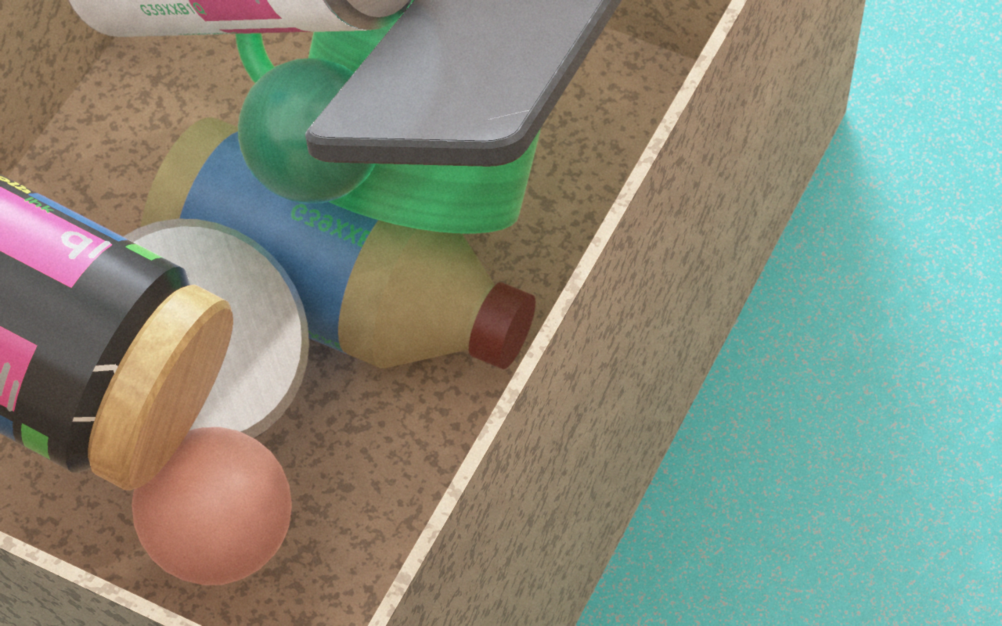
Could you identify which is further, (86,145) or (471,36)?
(86,145)

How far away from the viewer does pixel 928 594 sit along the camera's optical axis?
802mm

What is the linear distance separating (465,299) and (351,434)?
0.235 ft

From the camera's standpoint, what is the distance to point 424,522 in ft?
2.685

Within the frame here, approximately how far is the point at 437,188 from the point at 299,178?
6.2 centimetres

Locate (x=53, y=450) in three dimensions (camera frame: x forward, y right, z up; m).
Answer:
(0.694, -0.140, -0.043)

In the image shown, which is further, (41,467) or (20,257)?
(41,467)

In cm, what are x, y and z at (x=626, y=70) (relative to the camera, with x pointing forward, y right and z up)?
(93.3, 5.3, 10.2)

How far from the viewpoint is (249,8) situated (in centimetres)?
73.1

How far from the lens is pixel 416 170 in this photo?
0.785 metres

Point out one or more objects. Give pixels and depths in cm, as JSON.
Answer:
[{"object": "ball", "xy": [214, 508], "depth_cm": 72.6}, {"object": "bottle", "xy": [348, 262], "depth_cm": 80.9}]

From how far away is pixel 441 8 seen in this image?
72.7cm

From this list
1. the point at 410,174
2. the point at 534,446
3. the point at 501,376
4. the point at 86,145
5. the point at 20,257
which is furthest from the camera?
the point at 86,145

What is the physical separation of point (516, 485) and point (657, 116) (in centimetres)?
32.2

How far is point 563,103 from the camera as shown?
0.925m

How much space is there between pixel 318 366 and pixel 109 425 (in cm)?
18.3

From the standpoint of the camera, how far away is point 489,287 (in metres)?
0.822

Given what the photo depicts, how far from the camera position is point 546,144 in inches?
35.95
